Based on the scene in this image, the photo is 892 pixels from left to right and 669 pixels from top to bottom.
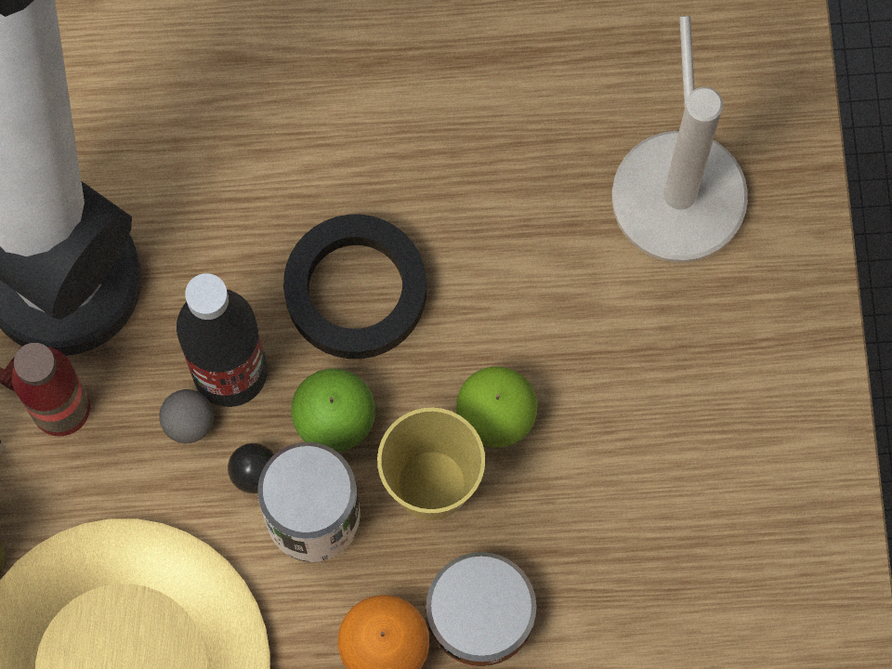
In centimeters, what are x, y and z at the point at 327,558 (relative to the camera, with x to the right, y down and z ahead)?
(-9.3, 17.5, 218.8)

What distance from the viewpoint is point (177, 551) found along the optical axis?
218.4 centimetres

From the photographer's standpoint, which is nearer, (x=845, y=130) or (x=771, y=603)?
(x=771, y=603)

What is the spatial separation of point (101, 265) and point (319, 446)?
0.705ft

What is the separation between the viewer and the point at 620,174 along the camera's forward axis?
226.1 centimetres

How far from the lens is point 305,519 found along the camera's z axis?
209.2 centimetres

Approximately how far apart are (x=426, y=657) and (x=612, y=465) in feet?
0.71

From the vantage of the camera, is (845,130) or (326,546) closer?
(326,546)

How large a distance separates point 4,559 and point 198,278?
32.4 cm

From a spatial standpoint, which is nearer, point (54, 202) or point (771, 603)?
point (54, 202)

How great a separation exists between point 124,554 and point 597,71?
1.810 ft

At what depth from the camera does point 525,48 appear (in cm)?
230.3

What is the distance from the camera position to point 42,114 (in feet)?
6.06

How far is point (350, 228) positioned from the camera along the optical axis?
88.14 inches

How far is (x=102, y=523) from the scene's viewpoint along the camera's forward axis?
218.7 cm

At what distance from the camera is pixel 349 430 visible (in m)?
2.17

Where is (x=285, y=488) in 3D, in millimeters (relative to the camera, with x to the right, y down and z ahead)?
(-120, 115, 2098)
